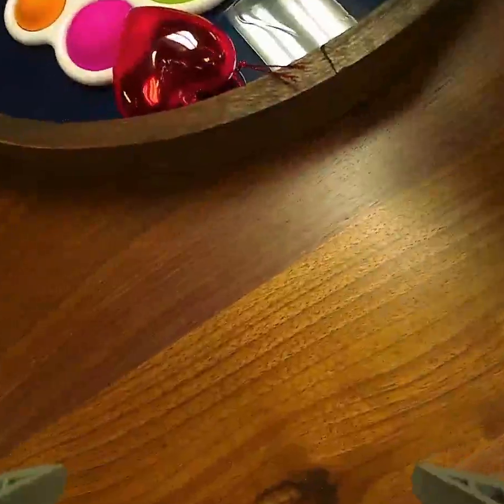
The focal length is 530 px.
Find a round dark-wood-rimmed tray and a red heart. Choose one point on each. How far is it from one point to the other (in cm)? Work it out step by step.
Round dark-wood-rimmed tray: pixel (332, 78), depth ≈ 22.3 cm
Red heart: pixel (176, 60), depth ≈ 24.5 cm
Difference across the image ≈ 7.3 cm
Depth difference = 24.5 - 22.3 = 2.2 cm
Straight-line distance = sqrt(difference across the image^2 + depth difference^2) = sqrt(7.3^2 + 2.2^2) = 7.6 cm
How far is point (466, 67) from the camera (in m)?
0.258
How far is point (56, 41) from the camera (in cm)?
27.7
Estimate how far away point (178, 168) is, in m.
0.273
